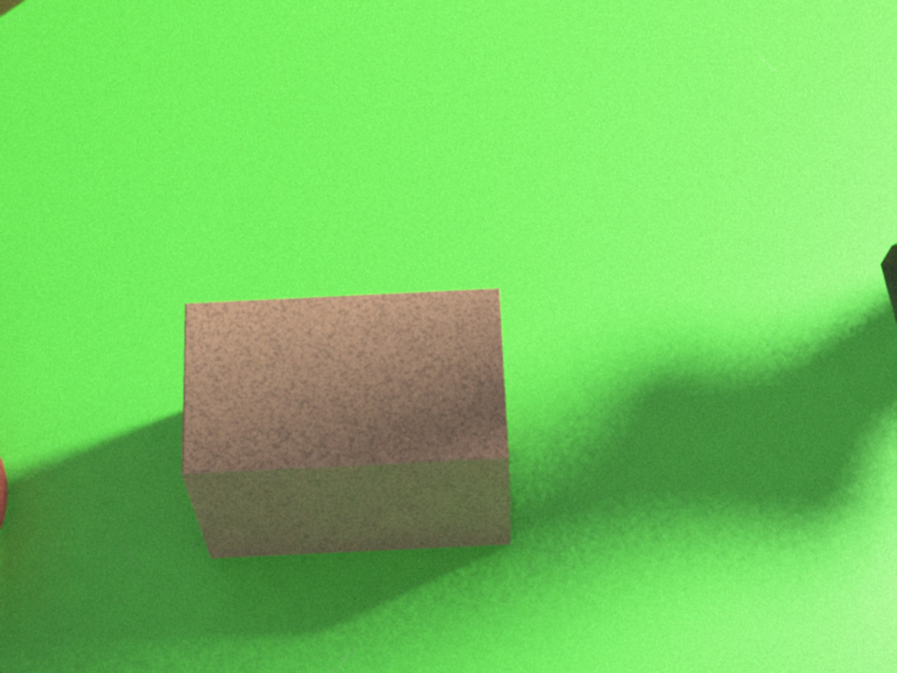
Operator: Please estimate how far the box at pixel (347, 422) lies from the point at (410, 16).
(A) 4.0 centimetres
(B) 13.6 centimetres
(C) 25.2 centimetres
(D) 7.4 centimetres
Robot: (C)
Operator: Please estimate how far the point at (222, 350) lies from the point at (804, 469).
(A) 23.8 centimetres
(B) 46.6 centimetres
Robot: (A)
Operator: Please estimate how far the point at (74, 140) lies from the point at (15, 651).
(A) 16.3 centimetres
(B) 23.1 centimetres
(C) 32.9 centimetres
Robot: (B)
Operator: Please estimate how far the point at (391, 400) lies from the point at (304, 536).
(A) 8.0 centimetres
(B) 16.2 centimetres
(C) 3.9 centimetres
Robot: (A)
Operator: 100 centimetres: is the box at pixel (347, 422) farther than that from the camera?
(A) No
(B) Yes
Robot: (A)
